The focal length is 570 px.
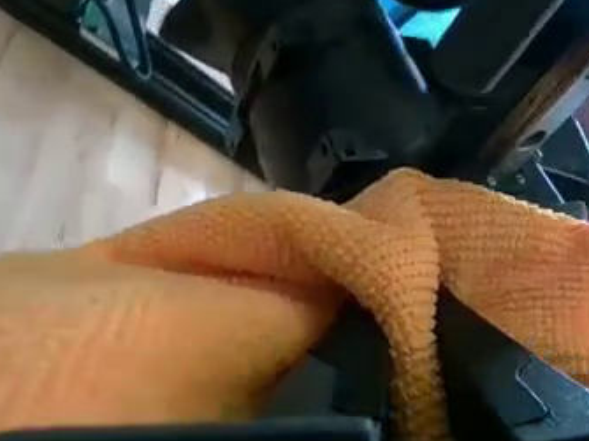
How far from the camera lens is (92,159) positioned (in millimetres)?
453

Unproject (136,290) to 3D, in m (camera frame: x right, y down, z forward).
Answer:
(-0.024, 0.011, 0.092)

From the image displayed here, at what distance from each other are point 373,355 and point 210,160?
0.52 m

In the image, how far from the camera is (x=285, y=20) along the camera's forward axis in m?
0.16

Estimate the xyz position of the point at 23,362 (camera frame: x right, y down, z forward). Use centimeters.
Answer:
(-3.7, 2.0, 8.2)

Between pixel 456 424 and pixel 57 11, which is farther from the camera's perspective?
pixel 57 11

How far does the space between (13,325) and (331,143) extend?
3.33 inches

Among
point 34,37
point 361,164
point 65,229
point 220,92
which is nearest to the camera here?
point 361,164

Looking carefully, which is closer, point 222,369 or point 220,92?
point 222,369

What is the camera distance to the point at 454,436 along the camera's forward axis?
70mm

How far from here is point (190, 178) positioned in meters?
0.53

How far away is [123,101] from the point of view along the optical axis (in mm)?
525

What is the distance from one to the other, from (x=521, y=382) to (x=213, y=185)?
1.651 ft

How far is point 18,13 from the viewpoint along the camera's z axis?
0.47 metres

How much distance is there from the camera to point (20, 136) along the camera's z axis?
0.41m

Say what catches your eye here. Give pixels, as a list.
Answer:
- cloth (324, 318)

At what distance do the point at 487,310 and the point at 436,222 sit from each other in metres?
0.02

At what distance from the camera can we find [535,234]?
0.10m
